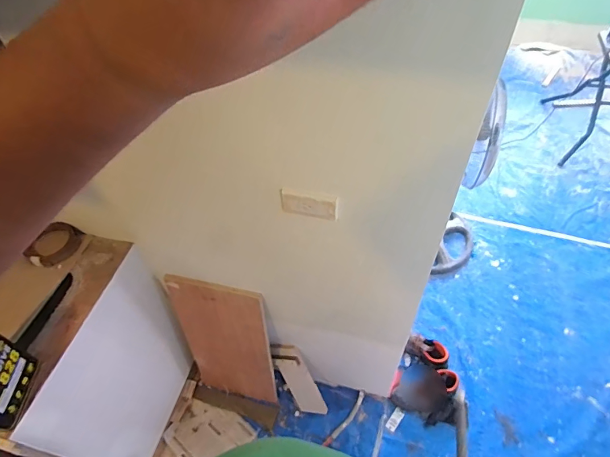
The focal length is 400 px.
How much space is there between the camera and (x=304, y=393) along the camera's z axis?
1613 mm

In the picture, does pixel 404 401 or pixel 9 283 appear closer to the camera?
pixel 9 283

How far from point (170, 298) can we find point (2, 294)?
472 mm

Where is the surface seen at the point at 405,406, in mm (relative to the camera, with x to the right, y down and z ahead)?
(415, 737, 1646)

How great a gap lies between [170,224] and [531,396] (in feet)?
5.213

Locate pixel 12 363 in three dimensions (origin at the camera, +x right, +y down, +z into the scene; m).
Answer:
(-0.653, 0.302, 0.891)

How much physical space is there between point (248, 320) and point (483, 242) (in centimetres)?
140.5

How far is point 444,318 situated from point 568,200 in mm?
1104

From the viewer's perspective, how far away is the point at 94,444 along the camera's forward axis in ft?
3.869

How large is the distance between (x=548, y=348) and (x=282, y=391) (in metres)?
1.196

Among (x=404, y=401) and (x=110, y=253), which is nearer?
(x=110, y=253)

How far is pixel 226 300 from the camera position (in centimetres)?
132.0

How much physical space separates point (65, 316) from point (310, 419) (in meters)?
1.040

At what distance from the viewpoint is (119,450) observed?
124.7cm

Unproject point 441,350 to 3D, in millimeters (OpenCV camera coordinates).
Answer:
(577, 519, 1687)

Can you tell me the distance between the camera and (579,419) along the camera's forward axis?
5.112 feet

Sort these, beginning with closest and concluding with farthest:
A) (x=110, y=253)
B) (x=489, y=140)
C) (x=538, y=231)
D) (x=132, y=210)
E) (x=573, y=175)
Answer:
(x=110, y=253), (x=132, y=210), (x=489, y=140), (x=538, y=231), (x=573, y=175)

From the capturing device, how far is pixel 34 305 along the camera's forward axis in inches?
42.88

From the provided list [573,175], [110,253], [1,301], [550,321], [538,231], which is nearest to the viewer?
[1,301]

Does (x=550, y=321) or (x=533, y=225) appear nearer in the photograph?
(x=550, y=321)

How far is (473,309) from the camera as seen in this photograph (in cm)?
189.5

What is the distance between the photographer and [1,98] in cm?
17.0

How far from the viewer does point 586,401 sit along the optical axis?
1.622 m
